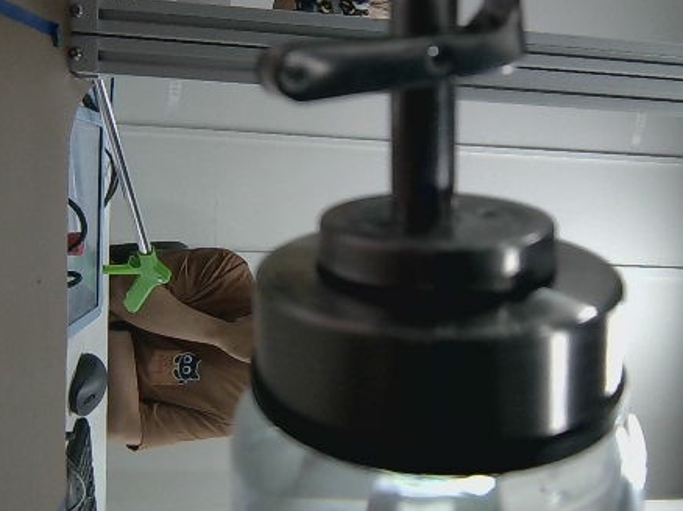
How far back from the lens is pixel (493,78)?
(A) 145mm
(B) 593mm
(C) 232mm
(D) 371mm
(B) 593mm

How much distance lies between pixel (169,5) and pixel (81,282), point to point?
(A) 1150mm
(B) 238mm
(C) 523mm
(C) 523mm

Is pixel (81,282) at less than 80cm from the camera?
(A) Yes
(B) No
(B) No

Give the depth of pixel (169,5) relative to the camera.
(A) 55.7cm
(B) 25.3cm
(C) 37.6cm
(A) 55.7cm

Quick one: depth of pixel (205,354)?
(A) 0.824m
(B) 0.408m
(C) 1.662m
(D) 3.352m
(C) 1.662m

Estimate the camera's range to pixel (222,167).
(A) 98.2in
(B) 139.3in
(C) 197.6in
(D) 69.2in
(A) 98.2in

